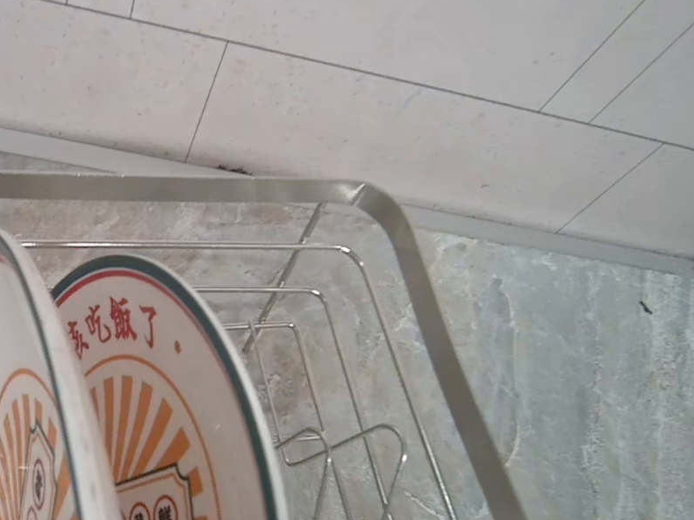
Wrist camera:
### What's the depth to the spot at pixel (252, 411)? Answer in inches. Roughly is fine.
That's 5 in.

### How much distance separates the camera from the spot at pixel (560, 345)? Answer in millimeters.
It's about 479 mm away.

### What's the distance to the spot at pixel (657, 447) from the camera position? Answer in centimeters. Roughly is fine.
Somewhere near 47 cm.

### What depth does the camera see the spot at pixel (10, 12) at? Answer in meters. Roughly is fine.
Looks like 0.32 m.

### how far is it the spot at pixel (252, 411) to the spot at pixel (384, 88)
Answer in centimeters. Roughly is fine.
They're about 33 cm apart.

